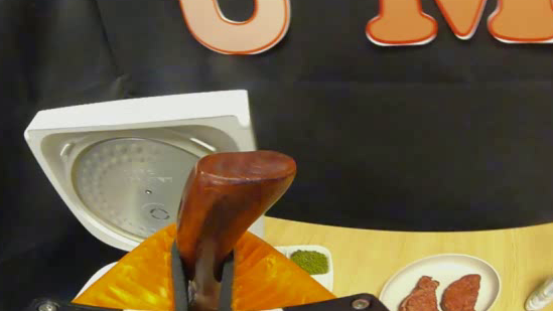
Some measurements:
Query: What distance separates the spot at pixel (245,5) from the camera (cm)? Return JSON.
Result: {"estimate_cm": 58.0}
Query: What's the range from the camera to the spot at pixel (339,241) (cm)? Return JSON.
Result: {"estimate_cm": 63.9}
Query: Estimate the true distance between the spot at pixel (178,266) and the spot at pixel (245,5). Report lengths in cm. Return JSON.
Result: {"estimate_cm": 60.8}
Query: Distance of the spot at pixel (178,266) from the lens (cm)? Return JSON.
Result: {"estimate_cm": 10.9}
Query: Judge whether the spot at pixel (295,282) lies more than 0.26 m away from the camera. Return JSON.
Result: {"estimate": false}
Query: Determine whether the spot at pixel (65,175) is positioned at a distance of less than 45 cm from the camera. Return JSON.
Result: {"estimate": true}
